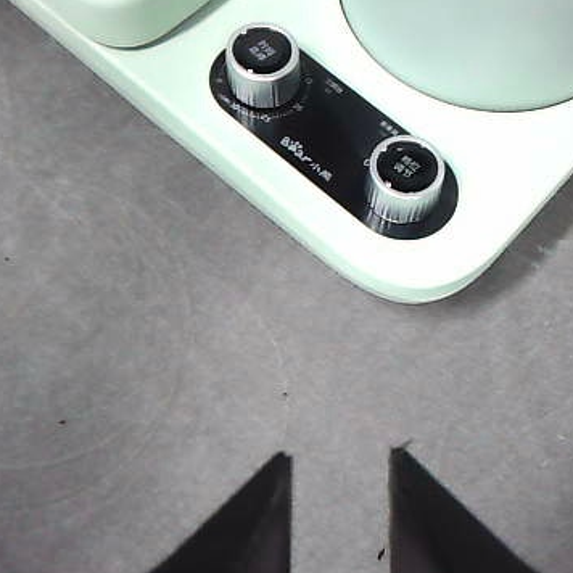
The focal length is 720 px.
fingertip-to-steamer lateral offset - 0.067 meters to the right.
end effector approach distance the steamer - 0.211 meters.
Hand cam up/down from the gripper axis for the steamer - Up.
